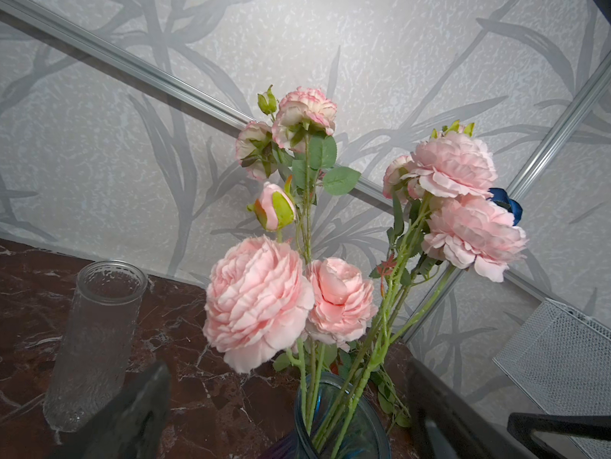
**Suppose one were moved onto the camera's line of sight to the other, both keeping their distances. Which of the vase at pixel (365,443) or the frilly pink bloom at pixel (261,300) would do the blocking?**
The frilly pink bloom

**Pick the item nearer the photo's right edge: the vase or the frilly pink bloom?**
The vase

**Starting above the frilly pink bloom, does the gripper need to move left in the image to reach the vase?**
No

